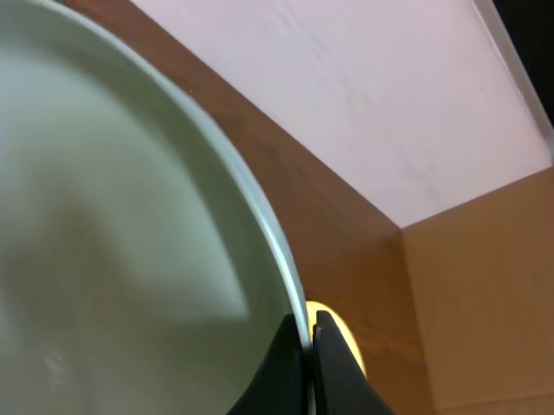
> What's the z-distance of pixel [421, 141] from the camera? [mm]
about 704 millimeters
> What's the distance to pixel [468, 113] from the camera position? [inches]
about 25.7 inches
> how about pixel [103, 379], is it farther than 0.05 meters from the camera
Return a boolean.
true
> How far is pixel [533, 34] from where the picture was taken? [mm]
about 578 millimeters
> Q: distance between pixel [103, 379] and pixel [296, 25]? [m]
about 0.523 meters
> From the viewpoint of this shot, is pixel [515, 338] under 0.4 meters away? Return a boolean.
false
